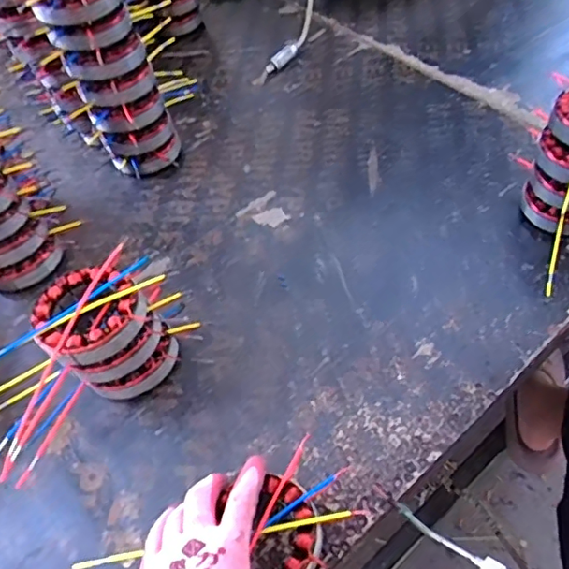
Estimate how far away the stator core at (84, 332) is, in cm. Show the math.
Opposite edges: (32, 315), (147, 315)
Real span: about 9.8 cm
Span in the image = 147 - 32 = 115 px
Focal length: about 530 px
Distance from the camera = focal length * real span / span in the image = 530 * 9.8 / 115 = 45.2 cm
